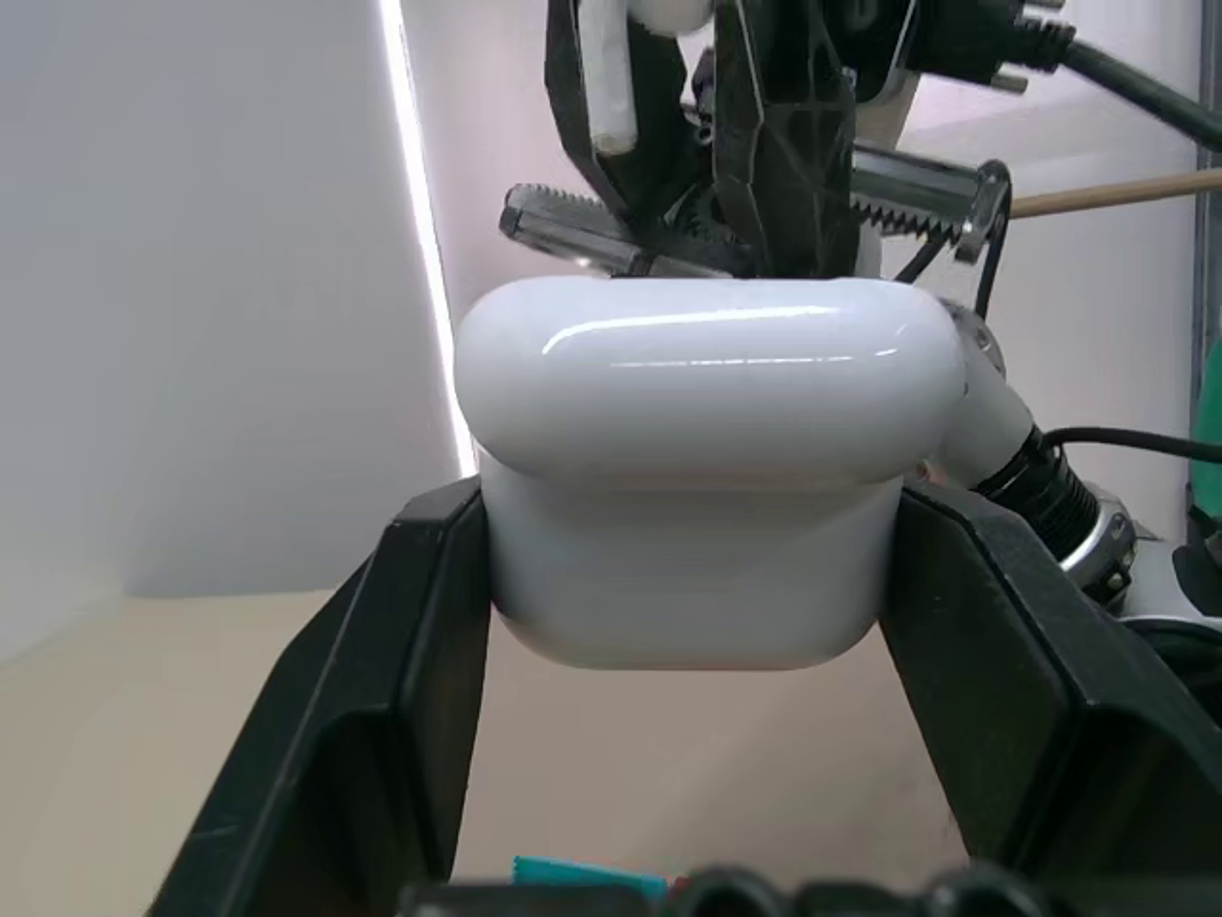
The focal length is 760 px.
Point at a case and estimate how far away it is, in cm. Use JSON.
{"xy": [707, 469], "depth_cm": 7.4}
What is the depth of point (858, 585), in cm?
8.5
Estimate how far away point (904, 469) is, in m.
0.075
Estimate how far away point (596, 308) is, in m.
0.072
